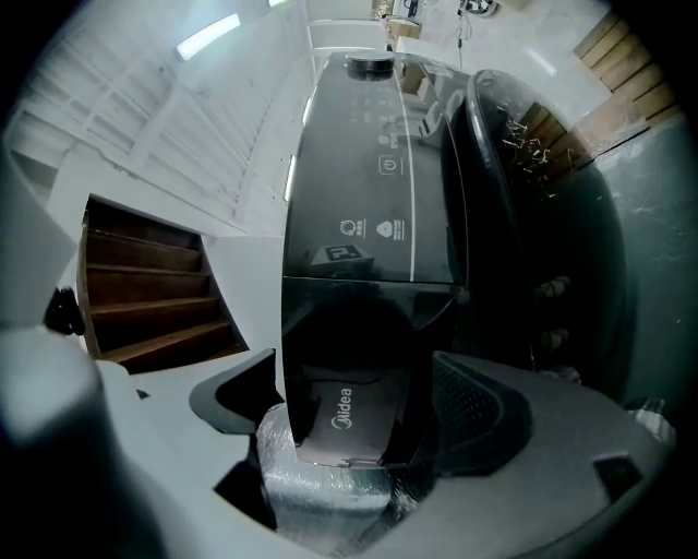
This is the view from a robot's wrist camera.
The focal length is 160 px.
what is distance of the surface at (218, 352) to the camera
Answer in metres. approximately 1.159 metres
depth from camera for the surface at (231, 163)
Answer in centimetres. approximately 183.0 centimetres
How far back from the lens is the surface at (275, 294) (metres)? approximately 1.492 metres
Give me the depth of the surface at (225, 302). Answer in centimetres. approximately 141.0 centimetres
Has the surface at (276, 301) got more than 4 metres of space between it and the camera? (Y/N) N
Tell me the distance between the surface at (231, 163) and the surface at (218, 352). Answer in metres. approximately 2.480 metres
